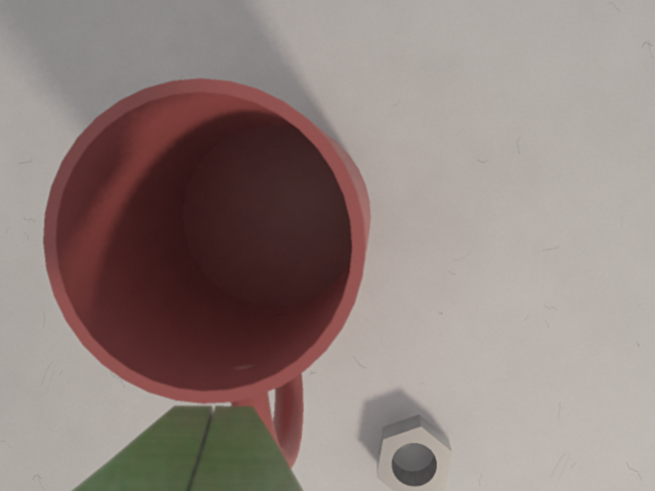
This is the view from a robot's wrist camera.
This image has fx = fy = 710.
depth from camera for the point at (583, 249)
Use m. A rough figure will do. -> 0.26 m, roughly.
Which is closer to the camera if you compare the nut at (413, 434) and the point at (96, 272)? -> Going with the point at (96, 272).
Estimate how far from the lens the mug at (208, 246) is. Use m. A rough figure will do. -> 0.27 m from the camera.
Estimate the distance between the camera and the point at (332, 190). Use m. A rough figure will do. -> The point at (332, 190) sits about 0.26 m away.
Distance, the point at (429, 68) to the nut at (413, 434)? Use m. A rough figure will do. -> Roughly 0.13 m in a straight line.
